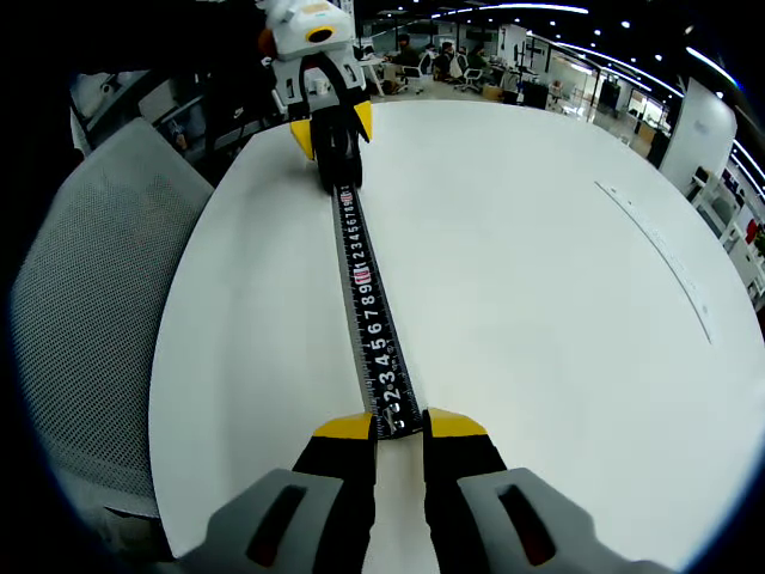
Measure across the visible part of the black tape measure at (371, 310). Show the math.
Real size ≈ 2.6 cm
Edges: (349, 317), (388, 305)
Apparent size = √((388 − 349)² + (317 − 305)²) = 41 px
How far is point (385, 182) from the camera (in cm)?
25.8
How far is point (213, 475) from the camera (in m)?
0.10
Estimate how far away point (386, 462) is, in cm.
11.3
